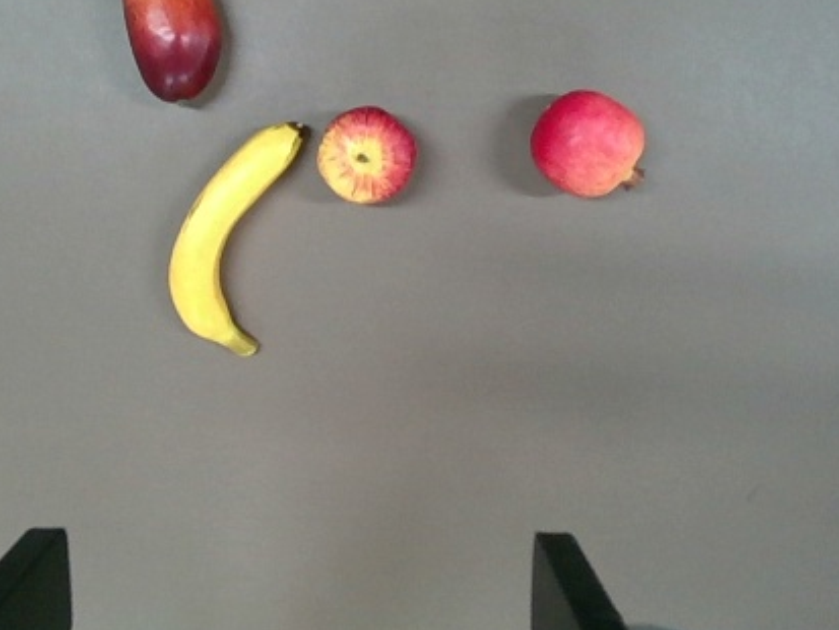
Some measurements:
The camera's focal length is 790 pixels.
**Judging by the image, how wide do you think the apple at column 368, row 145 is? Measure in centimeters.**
~6.9 cm

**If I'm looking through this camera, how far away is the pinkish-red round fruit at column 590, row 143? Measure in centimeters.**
~55.0 cm

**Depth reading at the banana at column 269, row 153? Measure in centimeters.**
~59.5 cm

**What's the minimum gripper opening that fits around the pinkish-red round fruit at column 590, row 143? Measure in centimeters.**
~7.8 cm

